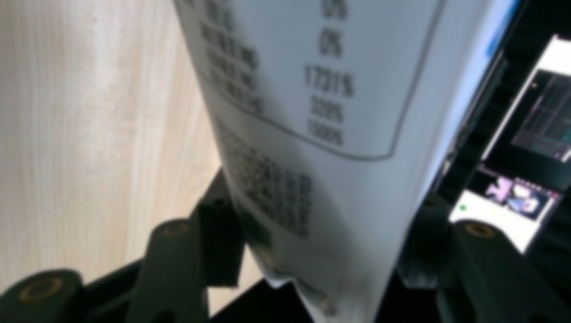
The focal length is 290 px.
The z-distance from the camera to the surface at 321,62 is 4 centimeters.
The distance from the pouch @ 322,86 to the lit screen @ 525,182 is 133 centimeters.
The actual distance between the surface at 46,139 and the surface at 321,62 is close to 17 centimeters.
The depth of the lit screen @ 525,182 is 105 centimeters.
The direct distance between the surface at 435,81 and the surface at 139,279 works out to 6 centimeters.
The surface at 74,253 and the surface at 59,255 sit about 1 centimeter from each other.
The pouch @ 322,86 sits 4 centimeters from the camera.
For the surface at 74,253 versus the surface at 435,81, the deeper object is the surface at 74,253.
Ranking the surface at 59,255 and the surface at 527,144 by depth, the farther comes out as the surface at 527,144.
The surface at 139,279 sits 6 centimeters from the camera.
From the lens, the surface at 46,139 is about 15 centimeters away.
